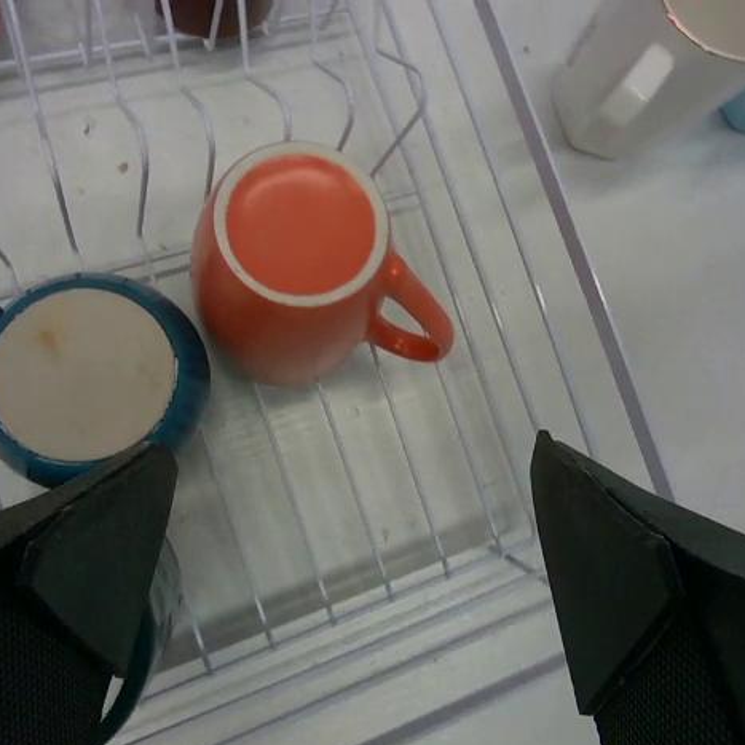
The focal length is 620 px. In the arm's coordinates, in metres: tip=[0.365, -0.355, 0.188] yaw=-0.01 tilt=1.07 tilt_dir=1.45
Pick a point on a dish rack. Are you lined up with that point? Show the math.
Dish rack: at (350, 511)
Spot straight below the gripper: (295, 508)
Offset right in the picture ≈ 0.028 m
Offset up in the picture ≈ -0.001 m
Picture right, in the arm's axes = (cos(yaw), sin(yaw)) = (cos(-0.01), sin(-0.01)) = (1.000, -0.010)
Picture up, in the arm's axes = (-sin(yaw), cos(yaw)) = (0.010, 1.000)
Move = offset right × picture right + offset up × picture up = 0.028 × (1.000, -0.010) + (-0.001) × (0.010, 1.000) = (0.028, -0.001) m
Goal = tip + move = (0.365, -0.355) + (0.028, -0.001) = (0.393, -0.356) m
Distance to move = √(0.028² + (-0.001)²) = 0.028 m
Lined up (within 0.02 m)? 0.028 ≥ 0.02, so no
